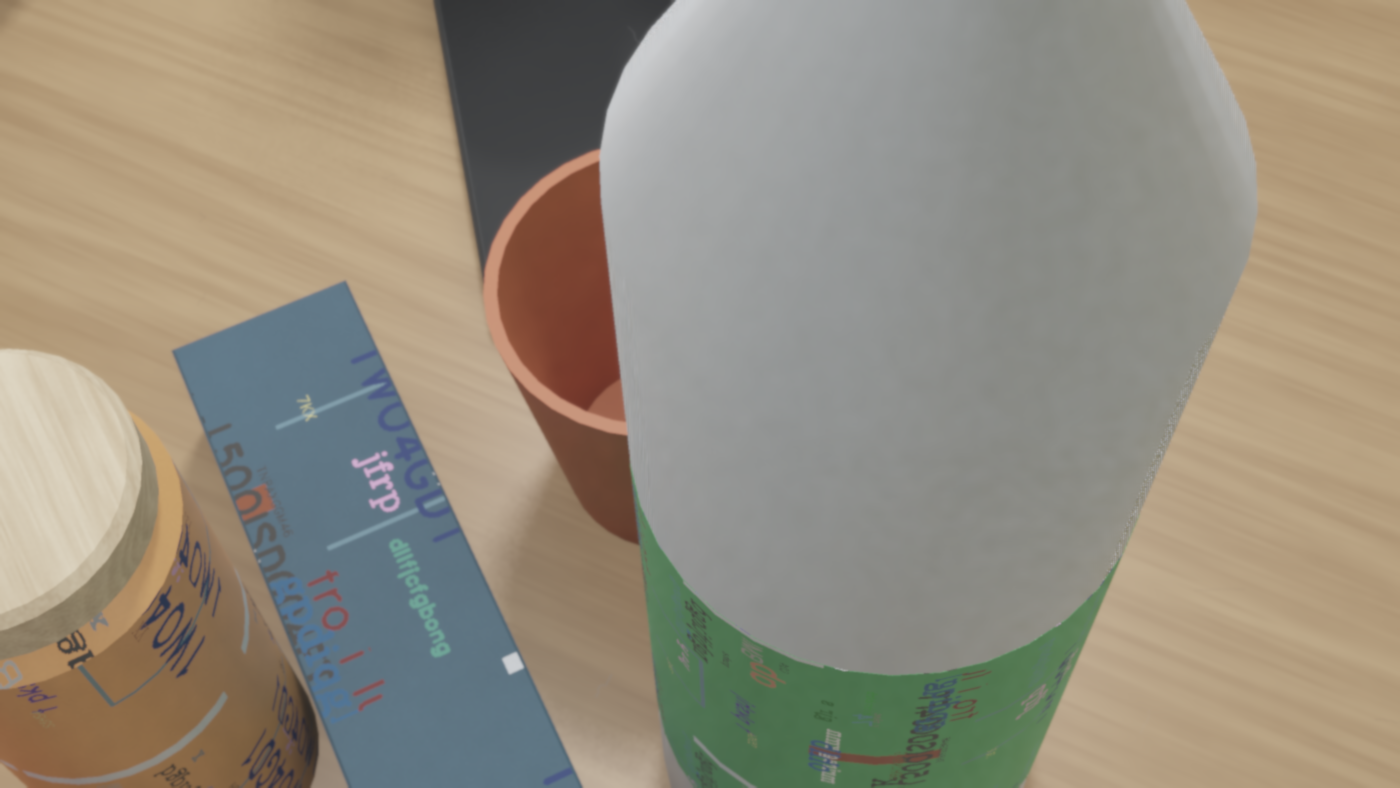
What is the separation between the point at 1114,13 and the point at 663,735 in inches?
10.04

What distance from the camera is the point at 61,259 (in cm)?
52.8

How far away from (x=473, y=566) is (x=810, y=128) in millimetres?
243

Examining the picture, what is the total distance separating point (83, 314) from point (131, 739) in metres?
0.192

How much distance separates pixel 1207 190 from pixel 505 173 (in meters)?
0.321

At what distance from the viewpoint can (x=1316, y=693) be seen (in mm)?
460

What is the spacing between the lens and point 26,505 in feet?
1.053

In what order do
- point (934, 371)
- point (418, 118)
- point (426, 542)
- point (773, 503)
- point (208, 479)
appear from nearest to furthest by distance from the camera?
1. point (934, 371)
2. point (773, 503)
3. point (426, 542)
4. point (208, 479)
5. point (418, 118)

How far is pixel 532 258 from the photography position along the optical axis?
44.2 cm

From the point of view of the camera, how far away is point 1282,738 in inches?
17.89

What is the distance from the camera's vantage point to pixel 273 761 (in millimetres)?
417

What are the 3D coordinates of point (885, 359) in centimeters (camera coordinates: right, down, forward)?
(2.2, -0.4, 22.7)

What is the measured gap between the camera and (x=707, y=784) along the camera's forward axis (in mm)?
396

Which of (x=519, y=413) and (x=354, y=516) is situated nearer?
(x=354, y=516)

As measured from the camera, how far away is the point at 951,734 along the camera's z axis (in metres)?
0.330

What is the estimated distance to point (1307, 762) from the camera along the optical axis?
0.451m

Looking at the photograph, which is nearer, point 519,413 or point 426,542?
point 426,542

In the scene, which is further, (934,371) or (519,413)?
(519,413)

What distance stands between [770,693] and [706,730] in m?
0.047

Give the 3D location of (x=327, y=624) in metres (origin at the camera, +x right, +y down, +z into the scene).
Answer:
(-0.085, 0.053, 0.432)

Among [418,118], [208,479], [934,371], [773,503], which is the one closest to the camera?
[934,371]

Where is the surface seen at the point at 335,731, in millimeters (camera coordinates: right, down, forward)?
(-81, 75, 420)

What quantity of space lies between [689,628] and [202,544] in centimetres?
9.7
